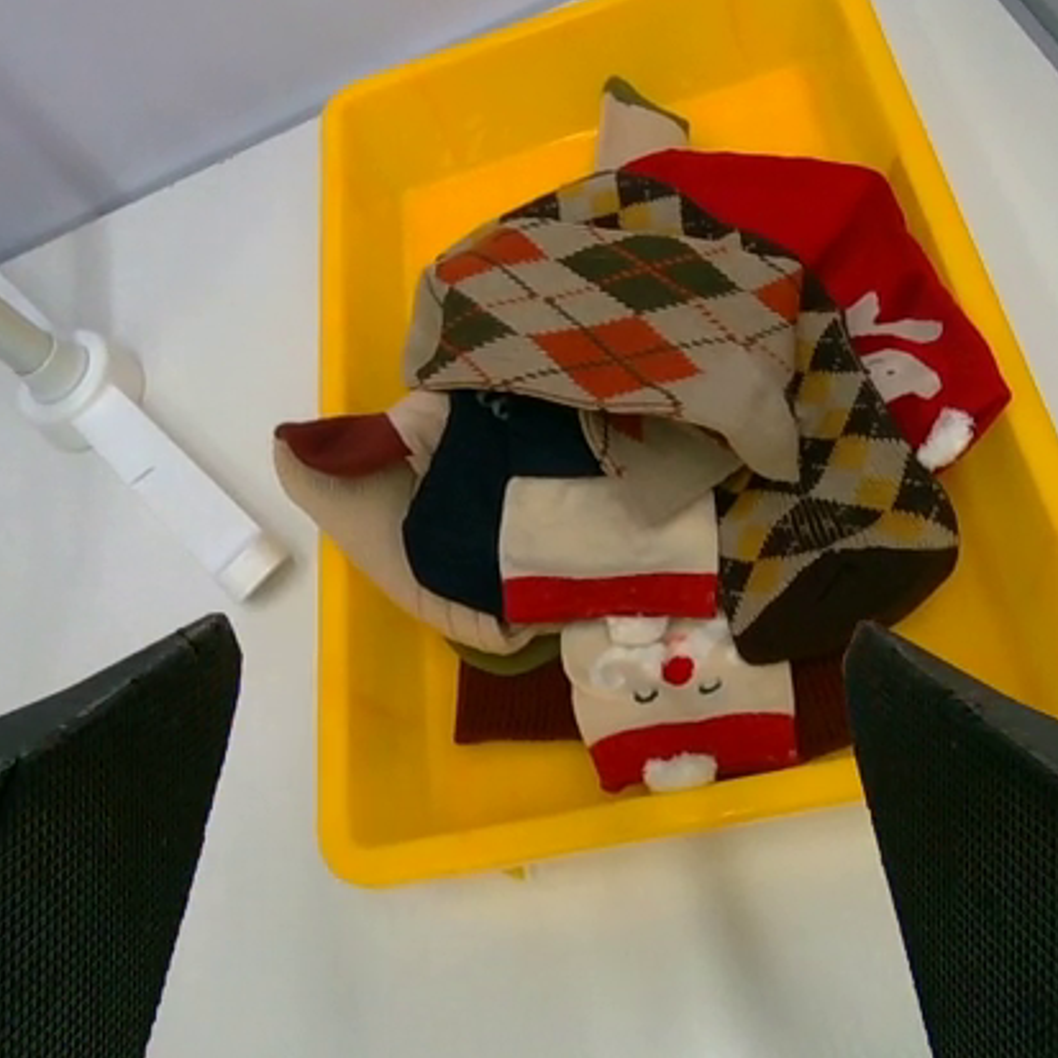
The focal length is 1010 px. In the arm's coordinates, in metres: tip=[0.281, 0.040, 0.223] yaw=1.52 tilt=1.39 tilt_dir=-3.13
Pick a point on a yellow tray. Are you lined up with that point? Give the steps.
Yellow tray: pixel (754, 42)
Spot straight below the gripper: (759, 883)
Offset right in the picture ≈ 0.037 m
Offset up in the picture ≈ 0.368 m
Picture right, in the arm's axes = (cos(yaw), sin(yaw)) = (cos(1.52), sin(1.52)) = (0.051, 0.999)
Picture up, in the arm's axes = (-sin(yaw), cos(yaw)) = (-0.999, 0.051)
Move = offset right · picture right + offset up · picture up = 0.037 · (0.051, 0.999) + 0.368 · (-0.999, 0.051) = (-0.366, 0.056) m
New position = tip + move = (0.281, 0.040) + (-0.366, 0.056) = (-0.085, 0.096) m
Distance to move = √((-0.366)² + 0.056²) = 0.370 m
Lined up (within 0.02 m)? 0.370 ≥ 0.02, so no
